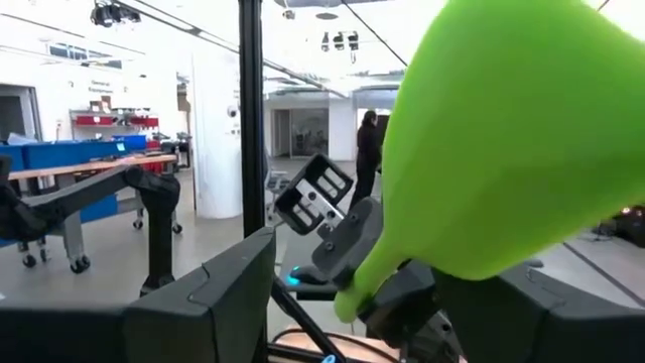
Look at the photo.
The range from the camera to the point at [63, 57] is 480 centimeters.
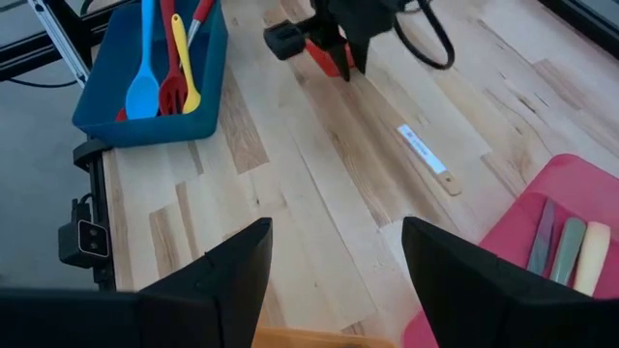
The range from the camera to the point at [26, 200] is 148 centimeters.
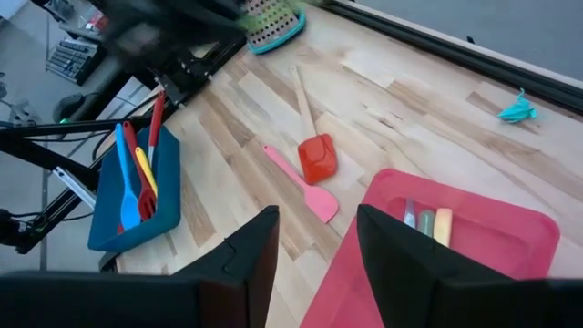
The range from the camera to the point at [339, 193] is 46 centimeters.
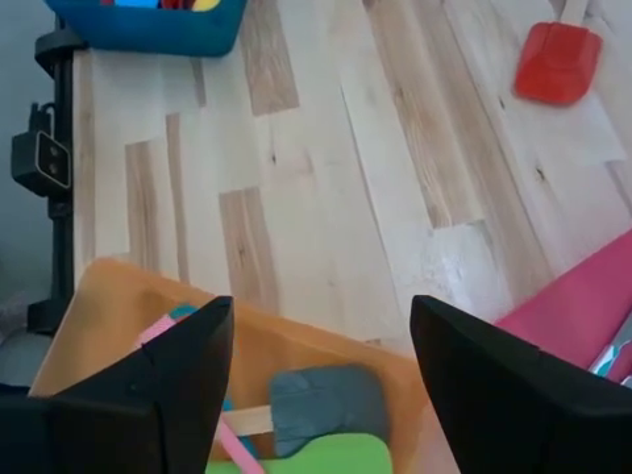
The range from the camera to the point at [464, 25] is 43 centimeters.
